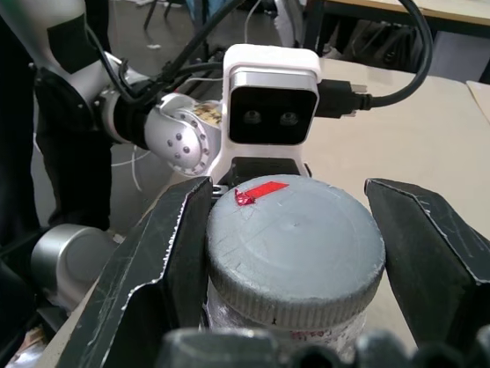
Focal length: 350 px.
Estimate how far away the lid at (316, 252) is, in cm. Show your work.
True size ~ 4.2 cm
Edges: (208, 252), (384, 252)
Apparent size = 384 - 208 = 176 px
Depth = focal length * true size / apparent size = 350 * 4.2 / 176 = 8.4 cm
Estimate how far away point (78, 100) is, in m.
0.29
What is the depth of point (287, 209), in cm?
9.2
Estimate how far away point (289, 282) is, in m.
0.07
